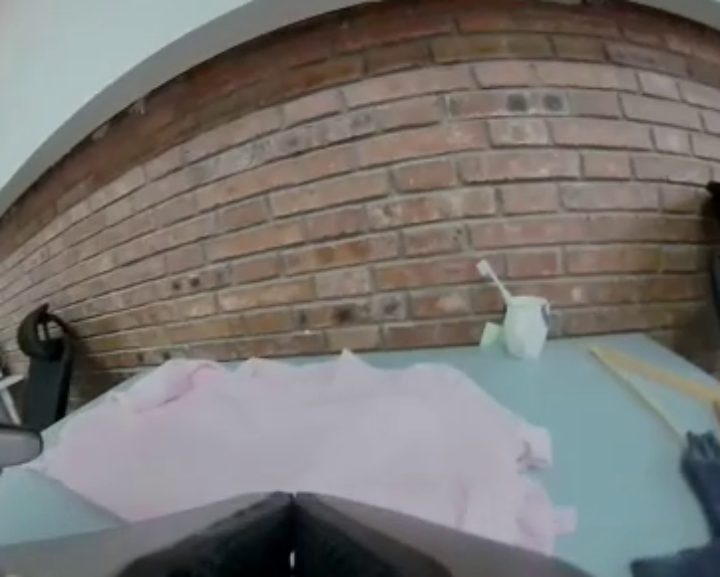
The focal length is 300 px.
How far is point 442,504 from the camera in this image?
6.22 inches

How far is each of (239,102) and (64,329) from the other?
87.0 cm

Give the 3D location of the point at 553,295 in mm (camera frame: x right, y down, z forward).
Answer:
(374, 2, 556)

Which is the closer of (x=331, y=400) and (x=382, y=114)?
(x=331, y=400)

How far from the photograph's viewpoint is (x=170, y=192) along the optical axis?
0.610 m

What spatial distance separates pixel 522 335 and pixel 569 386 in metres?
0.117

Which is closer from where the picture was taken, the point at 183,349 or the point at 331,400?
the point at 331,400

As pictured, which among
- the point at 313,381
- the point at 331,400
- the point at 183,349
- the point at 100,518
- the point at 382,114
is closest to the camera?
the point at 100,518

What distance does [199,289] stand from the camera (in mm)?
640

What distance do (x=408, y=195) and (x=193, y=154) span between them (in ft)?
1.531

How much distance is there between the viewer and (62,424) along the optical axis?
37.9 centimetres

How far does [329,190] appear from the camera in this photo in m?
0.576

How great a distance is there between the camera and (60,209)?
25.86 inches

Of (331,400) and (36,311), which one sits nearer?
(331,400)

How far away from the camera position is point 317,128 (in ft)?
1.836

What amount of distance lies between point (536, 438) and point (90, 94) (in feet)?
3.131

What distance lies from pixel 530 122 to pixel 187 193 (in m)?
0.703

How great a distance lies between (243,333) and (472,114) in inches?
25.26

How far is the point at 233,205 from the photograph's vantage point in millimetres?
601

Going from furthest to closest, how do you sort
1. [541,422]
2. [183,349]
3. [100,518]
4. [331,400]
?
[183,349]
[331,400]
[541,422]
[100,518]

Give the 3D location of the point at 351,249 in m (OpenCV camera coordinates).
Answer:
(-0.016, -0.075, 0.589)

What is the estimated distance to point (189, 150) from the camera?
0.591 metres

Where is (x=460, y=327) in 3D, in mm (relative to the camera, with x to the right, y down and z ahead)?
(197, 71, 587)
